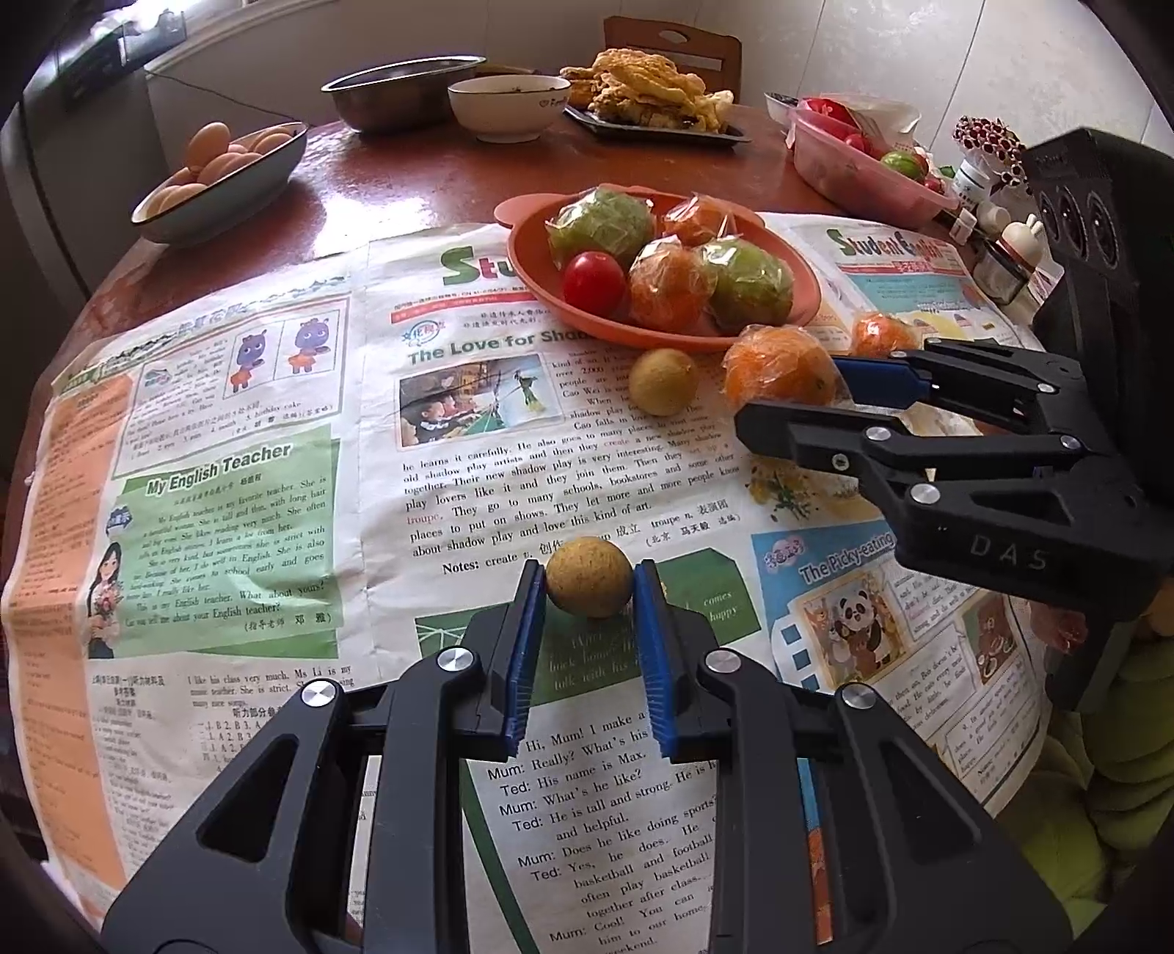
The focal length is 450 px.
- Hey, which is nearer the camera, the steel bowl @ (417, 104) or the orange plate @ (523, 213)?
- the orange plate
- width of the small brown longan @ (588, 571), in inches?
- 0.9in
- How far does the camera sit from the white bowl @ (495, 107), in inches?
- 11.2in
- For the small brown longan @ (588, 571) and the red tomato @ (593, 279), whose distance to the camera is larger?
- the red tomato
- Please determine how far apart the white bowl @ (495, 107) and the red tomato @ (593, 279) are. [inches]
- 10.3in
